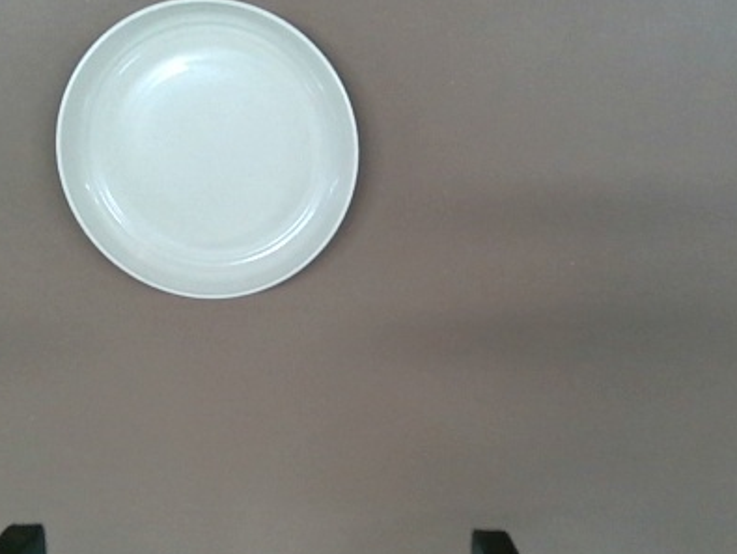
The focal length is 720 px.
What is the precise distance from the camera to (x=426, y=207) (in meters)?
0.523

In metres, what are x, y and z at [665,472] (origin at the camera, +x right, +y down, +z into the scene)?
(0.244, 0.162, 0.613)

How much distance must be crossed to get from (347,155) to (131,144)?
14.7 centimetres

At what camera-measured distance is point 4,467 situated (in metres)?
0.554

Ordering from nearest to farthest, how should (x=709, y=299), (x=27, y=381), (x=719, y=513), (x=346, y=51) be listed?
1. (x=346, y=51)
2. (x=27, y=381)
3. (x=709, y=299)
4. (x=719, y=513)

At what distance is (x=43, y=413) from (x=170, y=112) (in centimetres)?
25.6

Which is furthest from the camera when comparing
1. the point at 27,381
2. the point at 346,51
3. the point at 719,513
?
the point at 719,513

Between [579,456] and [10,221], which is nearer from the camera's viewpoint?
[10,221]

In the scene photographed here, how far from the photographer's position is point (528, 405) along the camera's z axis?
581 mm

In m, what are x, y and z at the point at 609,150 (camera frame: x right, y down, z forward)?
(0.169, -0.089, 0.523)

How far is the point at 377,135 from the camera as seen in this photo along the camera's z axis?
50.3 cm

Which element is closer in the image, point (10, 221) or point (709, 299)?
point (10, 221)

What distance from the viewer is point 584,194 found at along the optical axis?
532 millimetres

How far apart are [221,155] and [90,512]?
1.036 ft

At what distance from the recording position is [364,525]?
0.603 m

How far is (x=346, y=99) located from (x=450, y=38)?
0.084 metres

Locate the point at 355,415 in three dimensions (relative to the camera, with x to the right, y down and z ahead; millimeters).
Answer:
(-11, 109, 569)

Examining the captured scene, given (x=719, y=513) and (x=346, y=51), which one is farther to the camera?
(x=719, y=513)

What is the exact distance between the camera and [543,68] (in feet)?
1.644

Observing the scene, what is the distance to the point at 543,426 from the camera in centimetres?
58.8

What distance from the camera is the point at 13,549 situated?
0.130m

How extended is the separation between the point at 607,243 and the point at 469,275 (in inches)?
4.08

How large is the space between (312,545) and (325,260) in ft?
0.825
